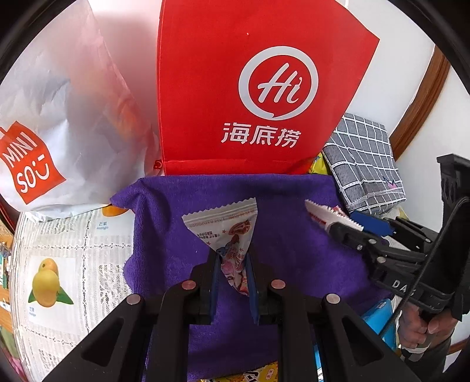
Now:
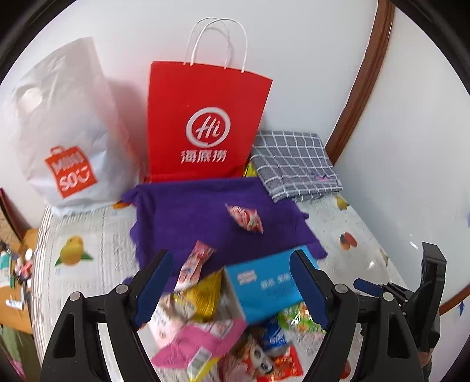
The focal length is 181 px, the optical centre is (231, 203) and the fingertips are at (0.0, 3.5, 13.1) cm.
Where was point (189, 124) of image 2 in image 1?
[246, 72]
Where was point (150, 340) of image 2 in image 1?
out of view
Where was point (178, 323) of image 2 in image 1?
out of view
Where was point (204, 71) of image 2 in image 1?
out of view
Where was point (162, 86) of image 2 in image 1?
out of view
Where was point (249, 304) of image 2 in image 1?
out of view
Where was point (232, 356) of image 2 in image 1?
out of view
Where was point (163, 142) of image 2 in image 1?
[189, 101]
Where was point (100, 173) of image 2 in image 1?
[64, 163]
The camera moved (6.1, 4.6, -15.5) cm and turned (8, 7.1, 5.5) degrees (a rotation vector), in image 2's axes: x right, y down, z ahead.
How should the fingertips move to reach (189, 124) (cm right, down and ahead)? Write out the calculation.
Same point in image 1: (246, 72)
Lens distortion: too large to triangulate
Depth by eye ≈ 29.3 cm
Right of the camera ≈ -7.4 cm
Down from the camera ≈ -14.1 cm
Offset = (right, down, depth) − fingertips = (-7.4, -14.1, 29.3) − (0.0, 3.5, 13.1) = (-7.4, -17.6, 16.2) cm
Would the fingertips close on that exact spot? no
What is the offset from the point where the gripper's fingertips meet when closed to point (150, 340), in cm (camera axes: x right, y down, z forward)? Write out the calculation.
Same point in image 1: out of view, so can't triangulate
Depth by eye ≈ 17.9 cm
Right of the camera ≈ -11.3 cm
Down from the camera ≈ 18.9 cm
Offset = (right, down, depth) − fingertips = (-11.3, 18.9, 17.9) − (0.0, 3.5, 13.1) = (-11.3, 15.4, 4.8) cm
Would the fingertips close on that exact spot? no
